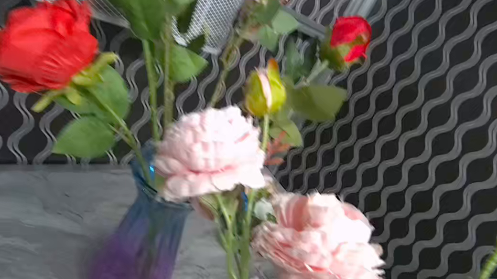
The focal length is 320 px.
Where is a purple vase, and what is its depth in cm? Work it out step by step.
Location: (133, 263)
Opposite edges: (109, 237), (175, 263)
Span in pixels = sqrt((175 - 109)^2 + (263 - 237)^2) = 71 px
Physical span ≈ 9.0 cm
Distance from the camera = focal length * physical span / span in pixels = 320 * 9.0 / 71 = 40.6 cm
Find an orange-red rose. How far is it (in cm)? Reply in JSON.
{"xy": [44, 46], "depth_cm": 22.3}
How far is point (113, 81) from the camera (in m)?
0.285
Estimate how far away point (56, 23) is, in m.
0.226
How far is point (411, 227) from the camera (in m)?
0.714
